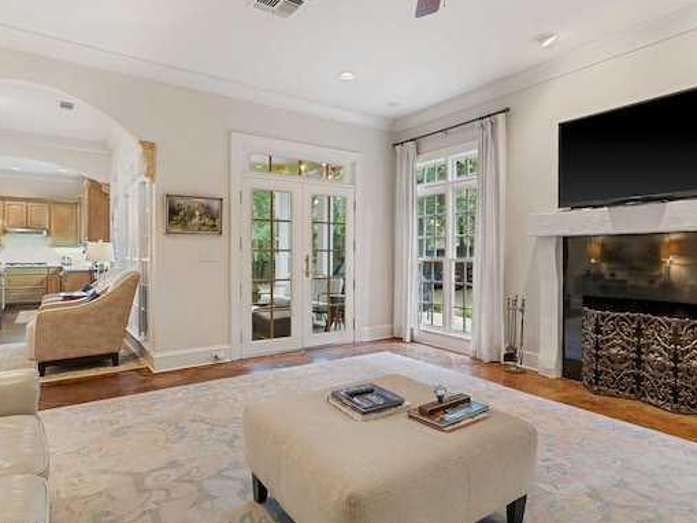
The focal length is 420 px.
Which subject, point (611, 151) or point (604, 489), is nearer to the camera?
point (604, 489)

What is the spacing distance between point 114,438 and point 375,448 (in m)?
2.03

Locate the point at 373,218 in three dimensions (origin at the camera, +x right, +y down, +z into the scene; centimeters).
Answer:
(36, -61, 590)

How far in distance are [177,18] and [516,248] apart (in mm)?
3809

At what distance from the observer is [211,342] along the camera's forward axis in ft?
15.2

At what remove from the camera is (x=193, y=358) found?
4.53 m

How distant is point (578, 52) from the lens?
385 cm

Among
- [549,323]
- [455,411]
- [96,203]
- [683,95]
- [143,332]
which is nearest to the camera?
[455,411]

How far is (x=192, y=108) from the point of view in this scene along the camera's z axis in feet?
14.9

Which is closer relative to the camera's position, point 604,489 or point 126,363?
point 604,489

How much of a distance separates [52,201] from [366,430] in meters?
10.8

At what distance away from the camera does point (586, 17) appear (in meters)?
3.31

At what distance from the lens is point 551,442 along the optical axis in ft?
8.46

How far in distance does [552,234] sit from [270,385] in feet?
9.84

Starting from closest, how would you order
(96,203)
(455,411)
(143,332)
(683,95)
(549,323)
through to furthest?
(455,411)
(683,95)
(549,323)
(143,332)
(96,203)

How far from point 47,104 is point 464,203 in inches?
208

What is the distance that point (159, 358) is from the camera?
4.33 m

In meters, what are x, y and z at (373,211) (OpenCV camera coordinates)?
(0.36, -0.70, 5.89)

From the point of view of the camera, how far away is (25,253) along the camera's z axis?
390 inches

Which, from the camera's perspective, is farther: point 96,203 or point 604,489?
point 96,203

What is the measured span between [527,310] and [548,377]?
72cm

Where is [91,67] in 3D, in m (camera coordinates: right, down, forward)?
(-2.42, -1.83, 4.06)

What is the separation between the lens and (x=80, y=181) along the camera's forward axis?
32.9ft
